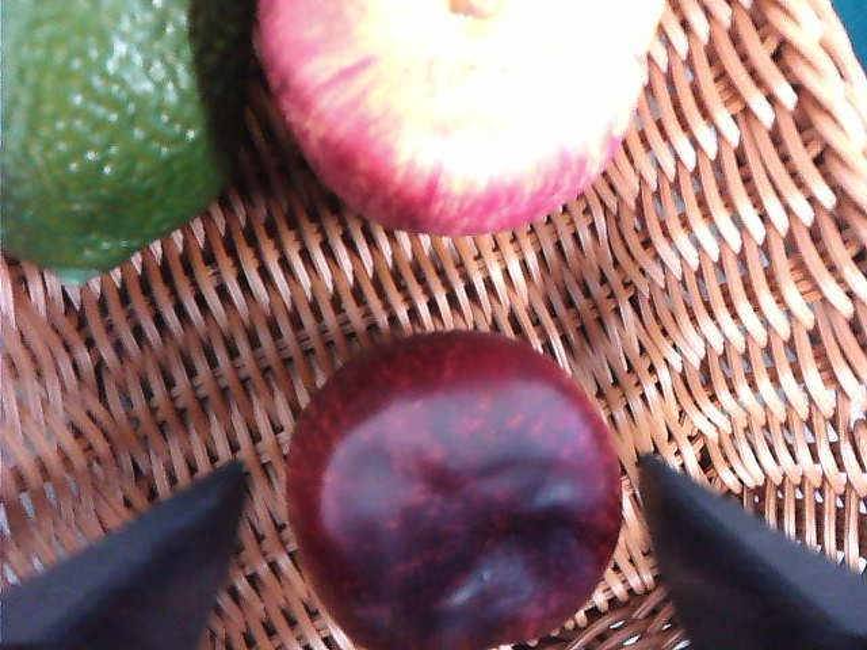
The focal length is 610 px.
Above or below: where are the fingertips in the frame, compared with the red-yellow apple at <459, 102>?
below
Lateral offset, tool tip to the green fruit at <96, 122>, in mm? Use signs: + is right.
-58
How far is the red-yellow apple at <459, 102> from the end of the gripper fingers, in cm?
7
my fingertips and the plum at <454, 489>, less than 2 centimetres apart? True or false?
false
